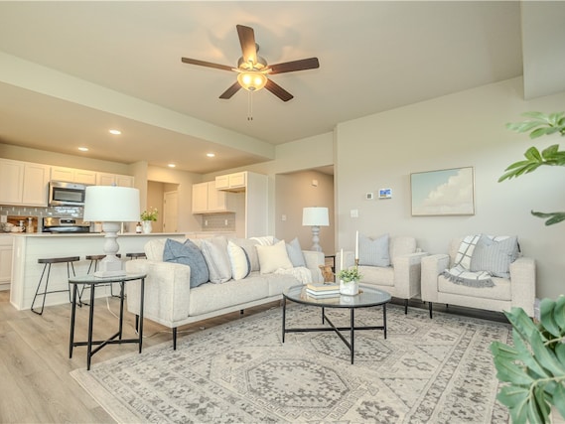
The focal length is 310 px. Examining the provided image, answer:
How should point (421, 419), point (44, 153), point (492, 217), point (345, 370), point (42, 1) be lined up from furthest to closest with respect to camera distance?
point (44, 153) → point (492, 217) → point (42, 1) → point (345, 370) → point (421, 419)

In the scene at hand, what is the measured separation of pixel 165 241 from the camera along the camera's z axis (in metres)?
2.94

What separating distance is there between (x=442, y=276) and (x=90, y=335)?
3282mm

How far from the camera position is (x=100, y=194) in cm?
239

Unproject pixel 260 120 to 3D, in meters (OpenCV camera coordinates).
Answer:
(-0.36, -1.51, 5.03)

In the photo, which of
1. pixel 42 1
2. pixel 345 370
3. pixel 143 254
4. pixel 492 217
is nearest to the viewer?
pixel 345 370

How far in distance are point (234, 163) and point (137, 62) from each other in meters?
3.76

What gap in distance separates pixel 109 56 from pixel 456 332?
439 centimetres

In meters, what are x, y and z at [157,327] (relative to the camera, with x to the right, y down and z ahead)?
(-1.24, 1.14, 3.04)

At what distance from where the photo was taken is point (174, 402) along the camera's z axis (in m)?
1.71

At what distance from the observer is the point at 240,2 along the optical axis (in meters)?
2.43

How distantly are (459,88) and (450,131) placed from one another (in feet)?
1.75

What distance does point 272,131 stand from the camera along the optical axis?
18.4 ft

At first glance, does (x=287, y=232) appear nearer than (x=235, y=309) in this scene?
No

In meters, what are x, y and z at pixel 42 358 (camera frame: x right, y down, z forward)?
(-1.79, 1.10, 2.29)

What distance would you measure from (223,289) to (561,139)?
3939mm

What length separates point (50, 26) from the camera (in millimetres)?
2719

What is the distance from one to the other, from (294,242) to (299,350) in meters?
1.70

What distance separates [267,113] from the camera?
4.73 metres

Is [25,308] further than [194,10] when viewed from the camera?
Yes

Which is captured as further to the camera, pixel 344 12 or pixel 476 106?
pixel 476 106

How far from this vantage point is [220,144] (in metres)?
5.40

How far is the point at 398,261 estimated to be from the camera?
3.49 m
